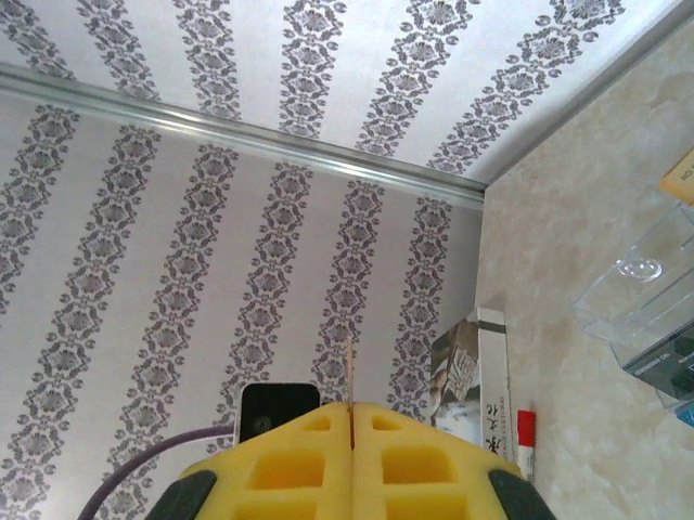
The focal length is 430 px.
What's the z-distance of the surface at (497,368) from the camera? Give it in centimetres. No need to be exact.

55 cm

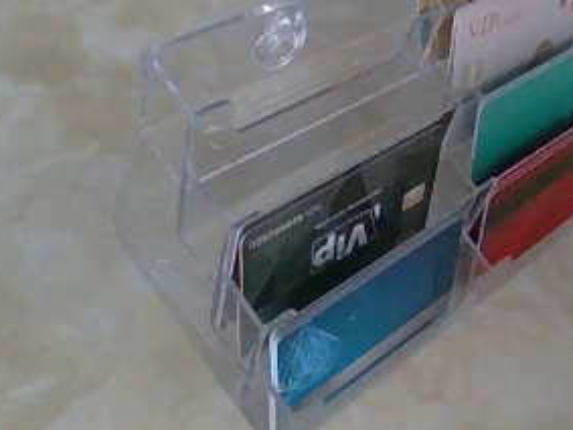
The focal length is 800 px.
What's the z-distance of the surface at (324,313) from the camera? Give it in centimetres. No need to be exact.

24 cm

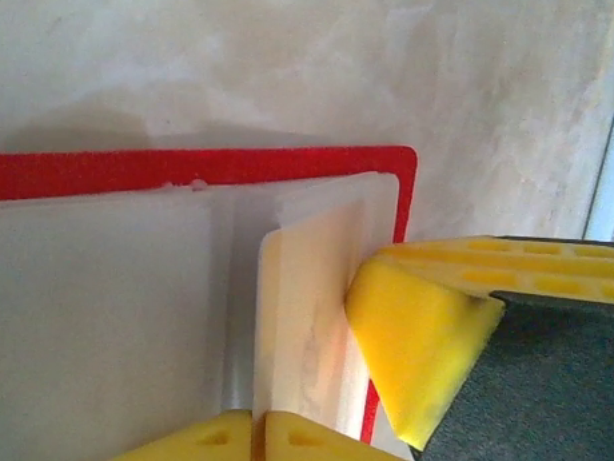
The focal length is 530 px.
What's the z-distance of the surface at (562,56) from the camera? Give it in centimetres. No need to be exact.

24 cm

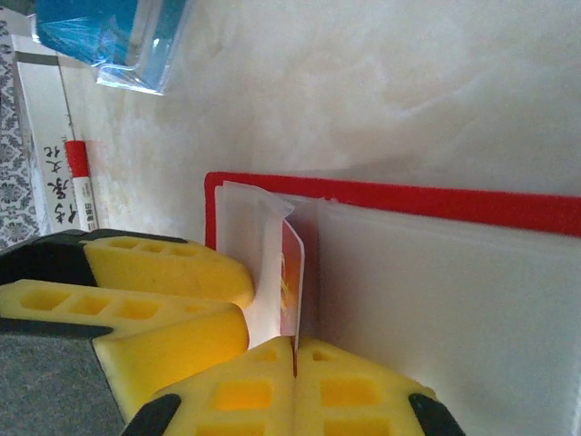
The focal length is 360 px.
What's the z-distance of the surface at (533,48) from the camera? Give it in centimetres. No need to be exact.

6 cm

